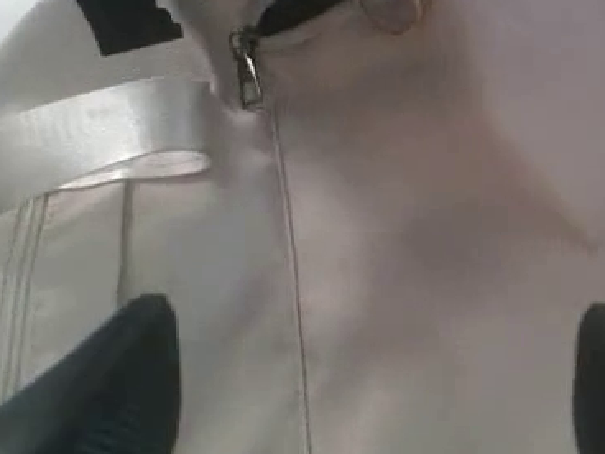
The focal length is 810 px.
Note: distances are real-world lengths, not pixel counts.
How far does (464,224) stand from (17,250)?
6.79 inches

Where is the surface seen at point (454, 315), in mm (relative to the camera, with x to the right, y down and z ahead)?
(59, 34, 314)

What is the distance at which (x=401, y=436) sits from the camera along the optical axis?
0.968 ft

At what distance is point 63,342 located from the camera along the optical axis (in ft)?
0.987

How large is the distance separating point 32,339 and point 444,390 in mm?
148

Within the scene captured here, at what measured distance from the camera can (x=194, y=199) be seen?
0.331 meters

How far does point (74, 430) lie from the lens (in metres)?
0.087

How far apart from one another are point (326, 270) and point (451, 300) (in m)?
0.050

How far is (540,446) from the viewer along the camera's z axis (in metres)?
0.291

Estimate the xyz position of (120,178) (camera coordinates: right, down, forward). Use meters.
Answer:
(-0.071, -0.019, 0.326)

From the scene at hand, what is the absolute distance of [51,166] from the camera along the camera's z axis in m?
0.322

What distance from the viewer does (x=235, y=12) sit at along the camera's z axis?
0.347m

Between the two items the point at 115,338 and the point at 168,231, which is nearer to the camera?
the point at 115,338

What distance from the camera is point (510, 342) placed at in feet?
1.010

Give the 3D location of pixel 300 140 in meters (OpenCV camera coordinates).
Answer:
(-0.001, -0.037, 0.350)

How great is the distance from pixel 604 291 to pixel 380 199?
9.6 cm

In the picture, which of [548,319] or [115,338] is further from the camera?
[548,319]

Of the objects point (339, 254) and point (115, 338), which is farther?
point (339, 254)

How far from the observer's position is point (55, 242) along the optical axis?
12.46 inches

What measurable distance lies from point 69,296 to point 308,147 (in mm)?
112
